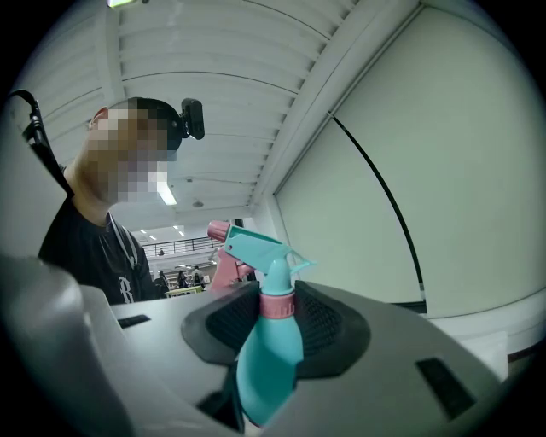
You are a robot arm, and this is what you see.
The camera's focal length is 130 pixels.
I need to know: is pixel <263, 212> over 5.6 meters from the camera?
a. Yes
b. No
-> b. No
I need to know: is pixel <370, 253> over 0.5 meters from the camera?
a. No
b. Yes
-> b. Yes
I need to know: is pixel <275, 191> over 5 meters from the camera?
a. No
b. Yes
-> a. No
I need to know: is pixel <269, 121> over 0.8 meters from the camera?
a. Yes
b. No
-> a. Yes
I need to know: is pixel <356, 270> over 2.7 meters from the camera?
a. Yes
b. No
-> b. No
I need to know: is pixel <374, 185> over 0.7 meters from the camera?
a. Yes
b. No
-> a. Yes
